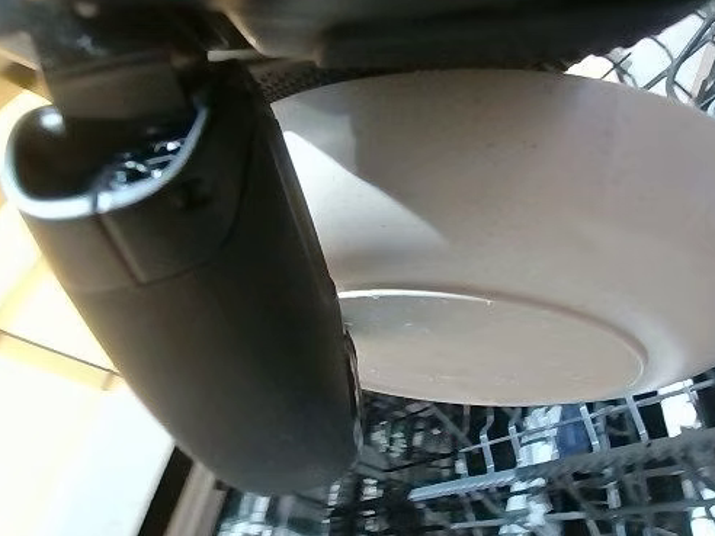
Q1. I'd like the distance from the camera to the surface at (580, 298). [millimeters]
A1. 103 mm

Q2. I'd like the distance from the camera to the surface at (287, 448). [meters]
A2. 0.094 m

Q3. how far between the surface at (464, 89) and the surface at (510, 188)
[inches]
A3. 0.9 in

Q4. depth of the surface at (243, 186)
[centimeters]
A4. 6.1 cm

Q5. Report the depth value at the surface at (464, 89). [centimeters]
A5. 8.7 cm

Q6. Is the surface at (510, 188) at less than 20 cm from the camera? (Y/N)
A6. Y

